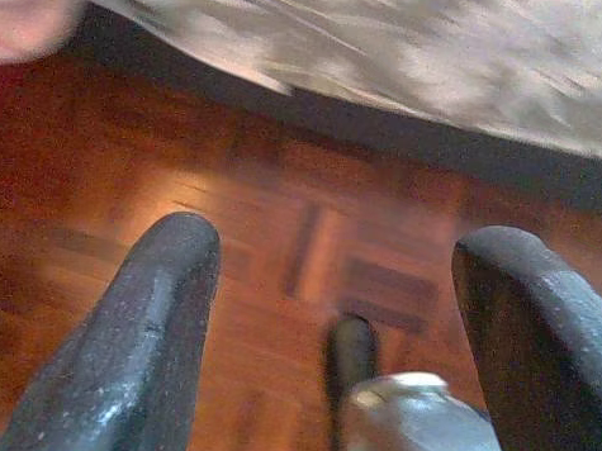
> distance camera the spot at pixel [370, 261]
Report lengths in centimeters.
71
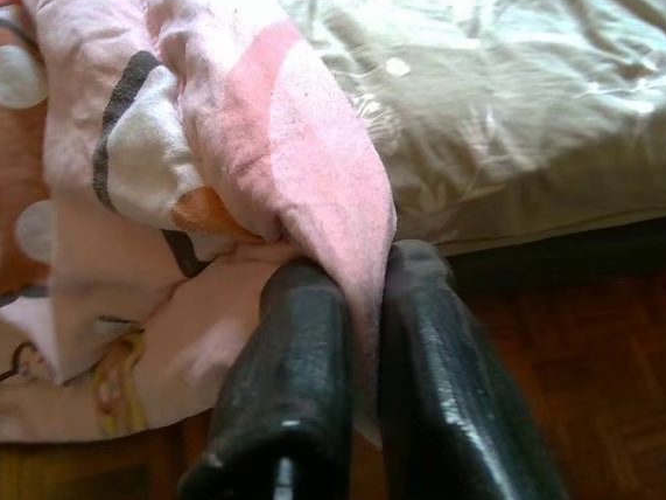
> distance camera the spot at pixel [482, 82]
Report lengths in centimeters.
46
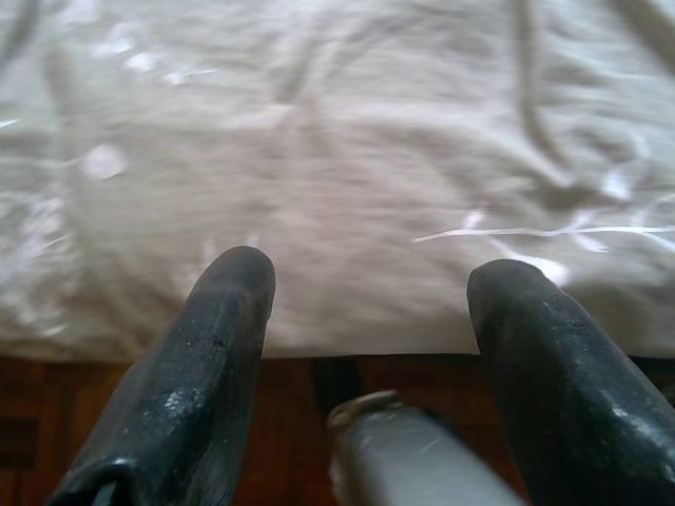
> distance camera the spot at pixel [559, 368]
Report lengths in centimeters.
6
